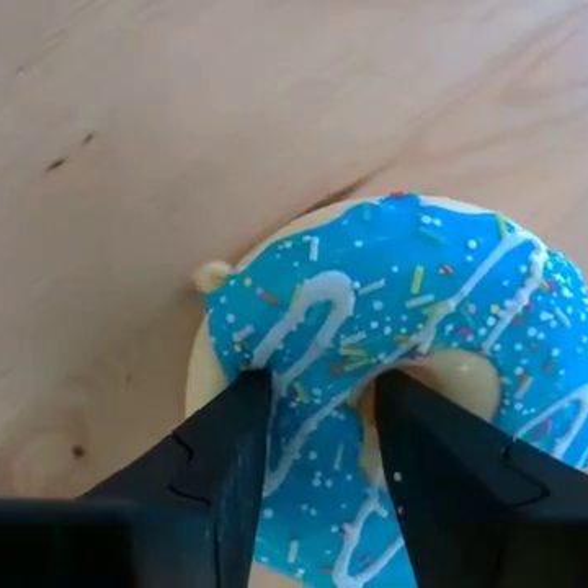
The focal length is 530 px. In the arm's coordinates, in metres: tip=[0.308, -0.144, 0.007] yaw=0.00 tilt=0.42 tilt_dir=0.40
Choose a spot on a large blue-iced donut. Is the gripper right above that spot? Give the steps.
Large blue-iced donut: pixel (415, 376)
Going straight down, the gripper lands at: (304, 391)
Offset right in the picture ~ 0.014 m
Offset up in the picture ~ 0.006 m
Picture right, in the arm's axes = (cos(yaw), sin(yaw)) = (cos(0.00), sin(0.00)) = (1.000, 0.000)
Picture up, in the arm's axes = (-sin(yaw), cos(yaw)) = (0.000, 1.000)
Move = offset right * picture right + offset up * picture up = 0.014 * (1.000, 0.000) + 0.006 * (0.000, 1.000) = (0.014, 0.006) m
New position = tip + move = (0.308, -0.144) + (0.014, 0.006) = (0.322, -0.138) m
Length of the move = sqrt(0.014**2 + 0.006**2) = 0.015 m
Lined up (within 0.02 m)? 0.015 < 0.02, so yes
